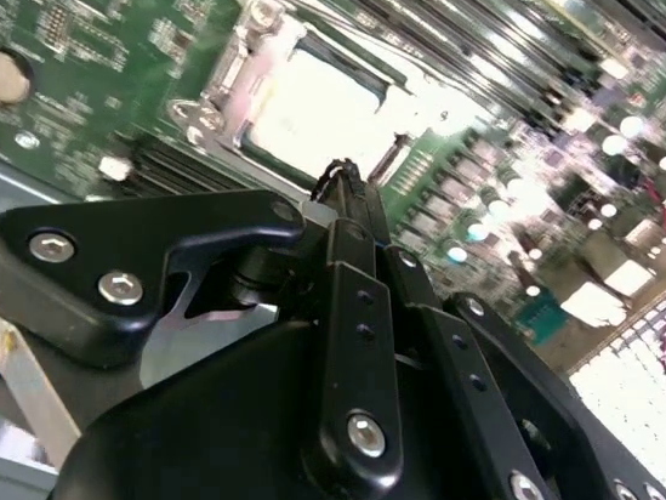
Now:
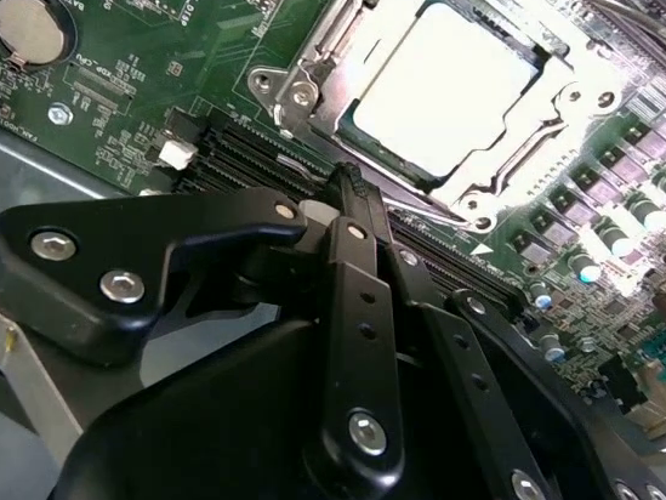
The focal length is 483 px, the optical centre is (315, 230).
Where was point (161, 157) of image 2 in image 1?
[104, 171]
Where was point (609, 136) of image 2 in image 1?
[453, 144]
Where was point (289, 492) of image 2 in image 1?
on the gripper
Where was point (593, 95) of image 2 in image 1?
[434, 113]
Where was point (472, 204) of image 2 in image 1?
hidden
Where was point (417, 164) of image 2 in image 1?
[303, 170]
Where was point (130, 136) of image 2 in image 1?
[81, 155]
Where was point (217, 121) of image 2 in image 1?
[146, 142]
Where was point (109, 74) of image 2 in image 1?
[63, 108]
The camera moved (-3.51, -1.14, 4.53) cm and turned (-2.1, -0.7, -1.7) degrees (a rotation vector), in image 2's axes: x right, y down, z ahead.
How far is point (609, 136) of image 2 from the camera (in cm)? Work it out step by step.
Match in image 1: (453, 144)
Lens distortion: small
Corrected for the turn = (453, 144) rotated by (2.1, 0.7, 1.7) degrees = (463, 130)
Parallax in x = 463 - 609 = -146 px
Pixels from centre = 463 - 315 = 148 px
Depth = (focal length · move right - pixels from centre · move ahead) / parallax = (483 · (-3.51) - 148 · 4.53) / (-146) = (-1695.33 - 670.44) / (-146) = -2365.77 / (-146) = 16.2 cm
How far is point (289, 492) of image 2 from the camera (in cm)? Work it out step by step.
Match in image 1: it moves with the camera, so can't triangulate
Depth by eye ≈ 6.0 cm
